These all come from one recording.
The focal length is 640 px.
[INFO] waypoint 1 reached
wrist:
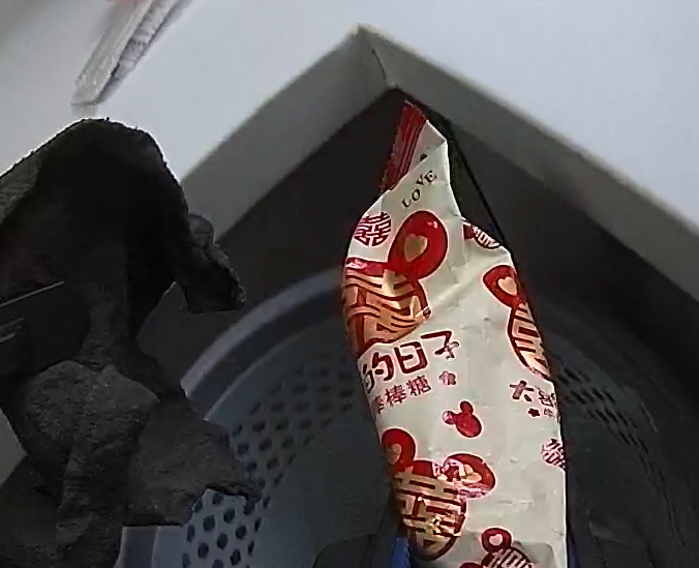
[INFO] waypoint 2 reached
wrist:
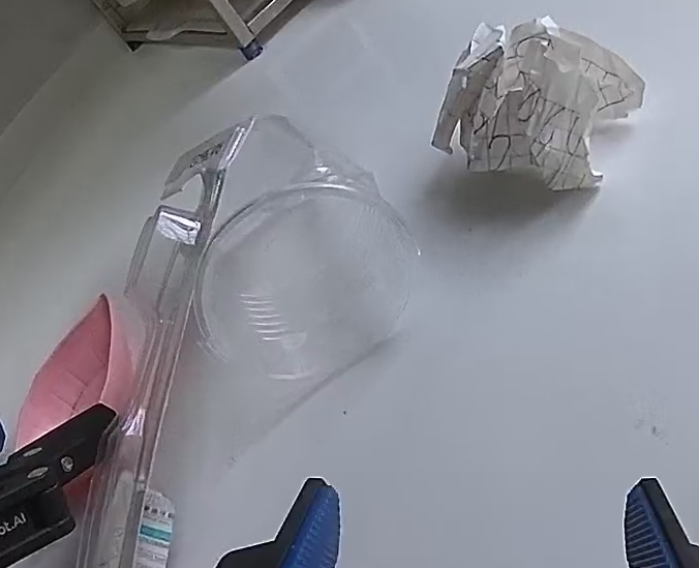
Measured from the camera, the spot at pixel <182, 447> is 23.2 cm away.
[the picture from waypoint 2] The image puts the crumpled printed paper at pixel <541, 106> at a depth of 18.6 cm.
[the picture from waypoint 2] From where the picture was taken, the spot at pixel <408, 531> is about 17.1 cm away.
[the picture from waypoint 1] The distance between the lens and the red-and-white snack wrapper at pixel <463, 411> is 10.7 cm.
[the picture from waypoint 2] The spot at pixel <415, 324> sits 20.9 cm from the camera.
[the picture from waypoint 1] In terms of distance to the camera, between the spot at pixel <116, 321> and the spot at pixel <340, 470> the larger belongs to the spot at pixel <340, 470>.
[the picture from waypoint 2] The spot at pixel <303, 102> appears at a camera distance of 32.3 cm.
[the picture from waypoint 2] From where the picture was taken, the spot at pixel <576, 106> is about 18.7 cm away.
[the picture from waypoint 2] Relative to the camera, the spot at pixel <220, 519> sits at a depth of 20.6 cm.
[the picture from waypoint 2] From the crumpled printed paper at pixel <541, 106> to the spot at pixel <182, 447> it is 17.5 cm.
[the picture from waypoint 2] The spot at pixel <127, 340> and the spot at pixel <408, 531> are 12.7 cm apart.
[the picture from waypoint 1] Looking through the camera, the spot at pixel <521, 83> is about 19.2 cm away.
